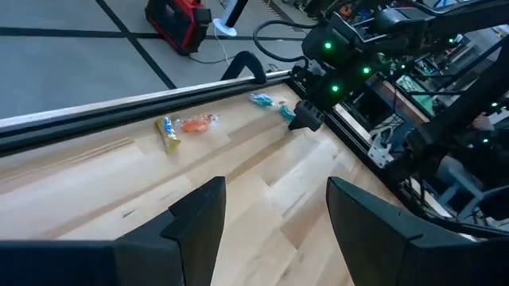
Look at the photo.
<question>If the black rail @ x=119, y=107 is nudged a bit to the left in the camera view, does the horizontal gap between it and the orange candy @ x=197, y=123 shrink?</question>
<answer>no</answer>
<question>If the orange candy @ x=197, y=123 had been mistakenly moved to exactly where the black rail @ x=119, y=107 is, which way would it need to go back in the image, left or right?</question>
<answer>right</answer>
